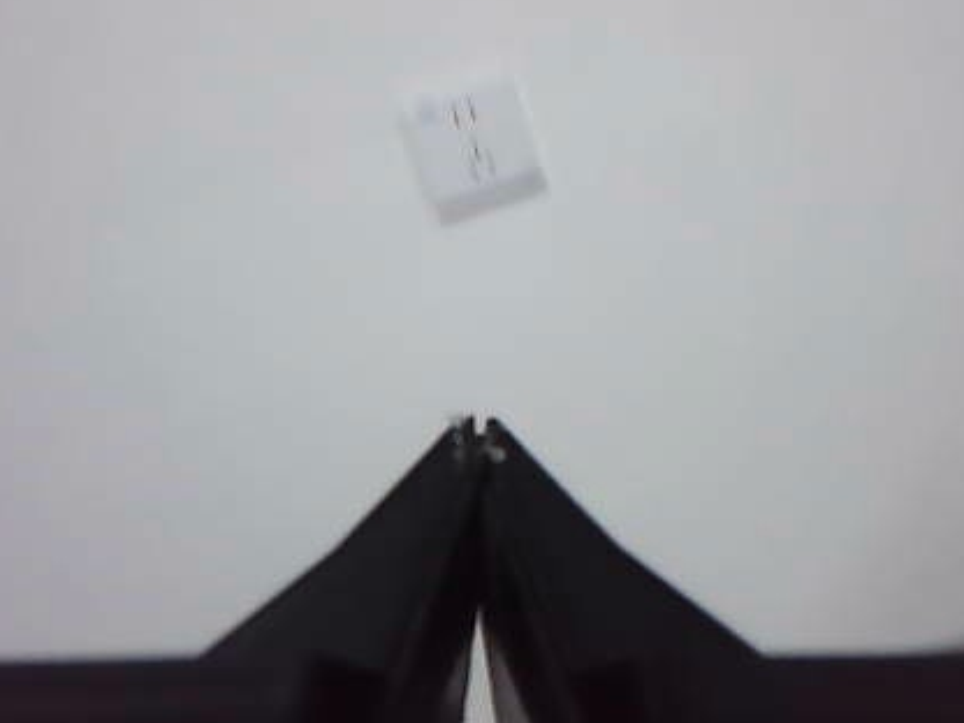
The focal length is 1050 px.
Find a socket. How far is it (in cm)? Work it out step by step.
Pixel: (473, 144)
Opposite edges: (453, 94), (493, 210)
Size in the image = √((493 − 453)² + (210 − 94)²) = 123 px
Real size ≈ 8.6 cm
Depth = focal length × real size / size in the image = 1050 × 8.6 / 123 = 73.4 cm
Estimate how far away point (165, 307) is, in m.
0.730
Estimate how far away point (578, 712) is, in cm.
7.1
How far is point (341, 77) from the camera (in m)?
0.731
